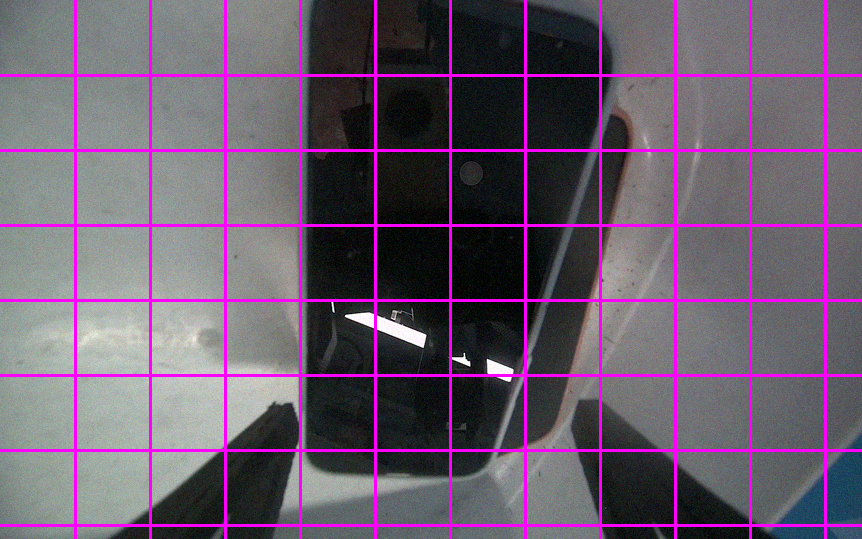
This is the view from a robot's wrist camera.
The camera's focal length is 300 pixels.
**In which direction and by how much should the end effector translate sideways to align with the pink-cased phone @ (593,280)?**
right by 6.6 cm

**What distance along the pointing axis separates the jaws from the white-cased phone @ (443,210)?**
1.7 cm

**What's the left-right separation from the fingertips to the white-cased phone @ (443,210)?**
right by 0.3 cm

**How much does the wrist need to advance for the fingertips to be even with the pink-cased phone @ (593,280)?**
4.6 cm

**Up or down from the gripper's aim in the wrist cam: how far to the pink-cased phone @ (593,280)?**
up by 2.4 cm

